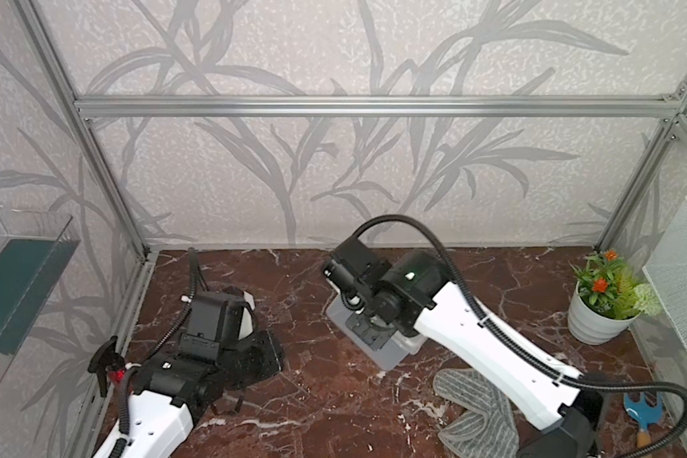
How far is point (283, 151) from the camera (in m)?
1.061
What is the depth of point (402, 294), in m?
0.536
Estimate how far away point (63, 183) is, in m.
0.962
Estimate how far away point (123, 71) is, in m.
0.921
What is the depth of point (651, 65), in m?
0.919
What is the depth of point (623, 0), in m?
0.839
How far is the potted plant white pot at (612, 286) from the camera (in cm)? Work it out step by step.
Edge pixels: (585, 256), (640, 316)
Real size ≈ 15.6 cm
Size in the image = √((640 − 585)² + (316 − 256)²) = 81 px
Focal length ≈ 490 px
Depth = focal length × real size / size in the image = 490 × 15.6 / 81 = 94.4 cm
